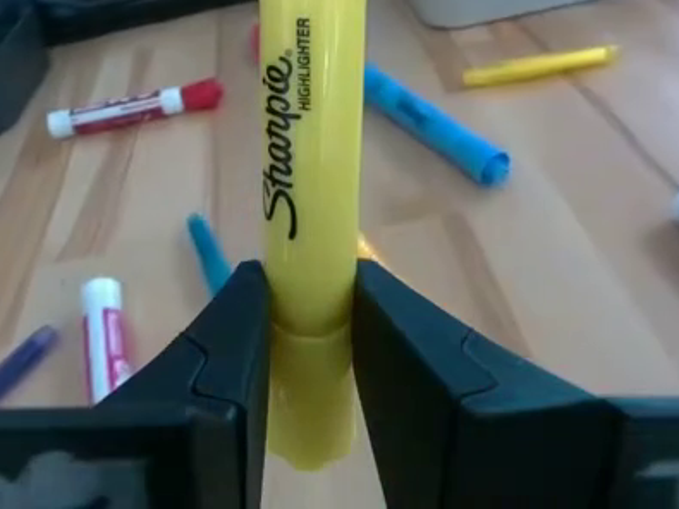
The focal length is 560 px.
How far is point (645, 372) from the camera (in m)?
0.192
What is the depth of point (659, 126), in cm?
27.8
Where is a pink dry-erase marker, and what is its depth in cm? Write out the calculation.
Location: (171, 102)
Opposite edges: (49, 127), (222, 91)
Span in pixels = sqrt((222 - 49)^2 + (127 - 91)^2) = 177 px
Actual span: about 12.1 cm
Depth = focal length * actual span / span in pixels = 560 * 12.1 / 177 = 38.3 cm
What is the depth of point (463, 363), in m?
0.067
